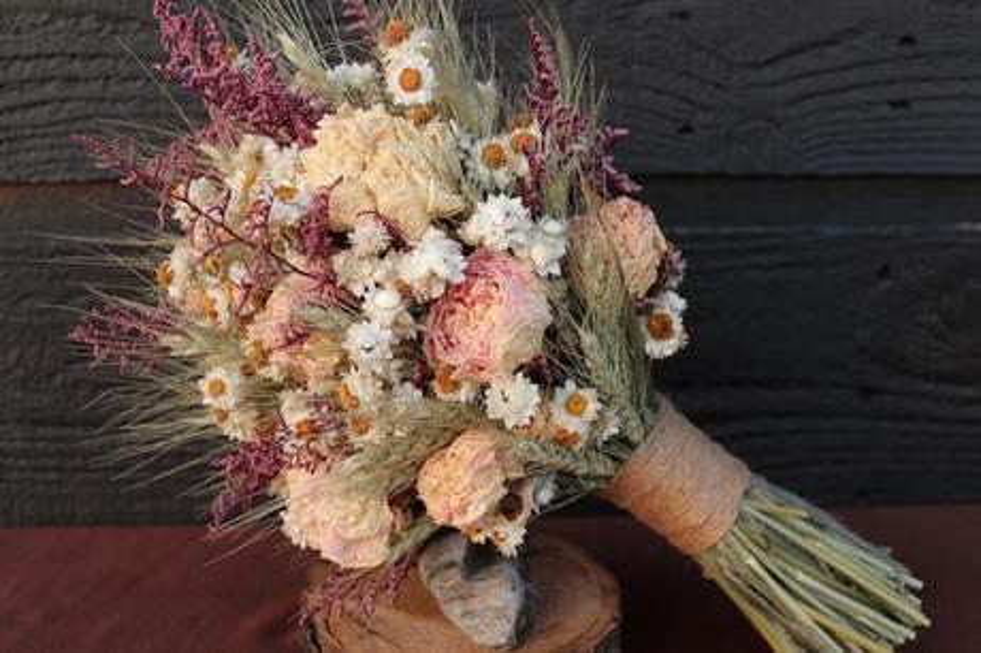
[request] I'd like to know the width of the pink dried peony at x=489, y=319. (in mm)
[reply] It measures about 54 millimetres.
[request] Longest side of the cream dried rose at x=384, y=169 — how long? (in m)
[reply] It comes to about 0.065 metres.
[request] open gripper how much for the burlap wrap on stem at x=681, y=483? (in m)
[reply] That'd be about 0.048 metres.
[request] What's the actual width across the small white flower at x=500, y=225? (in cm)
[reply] Somewhere near 2.8 centimetres.
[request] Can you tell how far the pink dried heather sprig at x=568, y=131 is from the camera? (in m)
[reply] Roughly 0.786 metres from the viewpoint.
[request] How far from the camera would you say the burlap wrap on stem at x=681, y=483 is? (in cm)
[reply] Maybe 81.6 centimetres.
